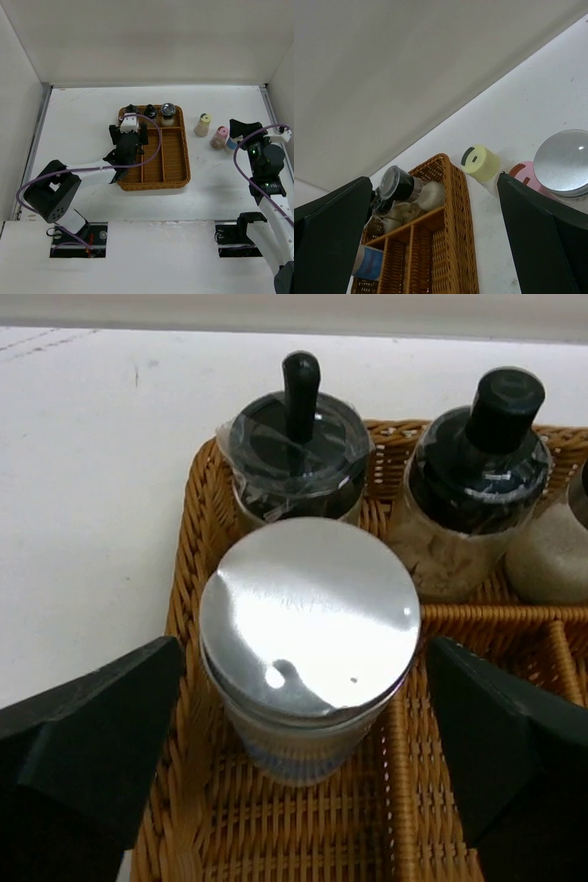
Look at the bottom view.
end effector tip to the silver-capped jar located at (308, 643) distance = 1.2 inches
